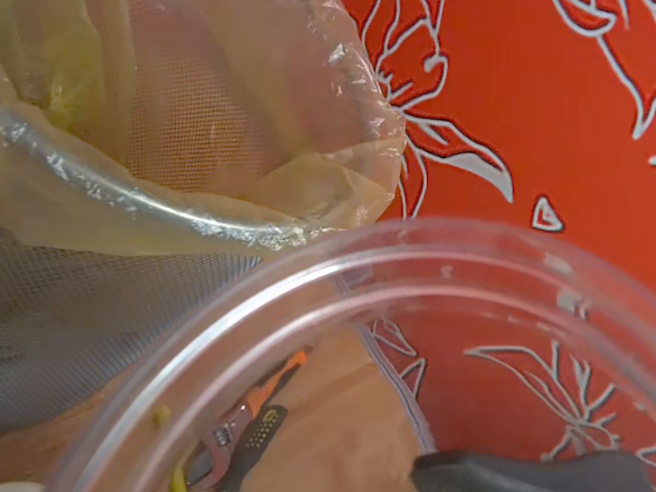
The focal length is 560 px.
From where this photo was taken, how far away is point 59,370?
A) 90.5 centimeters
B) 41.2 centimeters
B
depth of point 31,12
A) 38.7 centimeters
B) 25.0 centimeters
A
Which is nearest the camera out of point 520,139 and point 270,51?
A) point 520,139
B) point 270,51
B
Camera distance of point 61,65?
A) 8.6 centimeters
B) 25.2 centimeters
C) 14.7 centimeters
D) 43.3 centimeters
D
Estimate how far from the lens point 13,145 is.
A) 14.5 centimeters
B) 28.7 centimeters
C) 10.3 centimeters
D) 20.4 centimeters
D
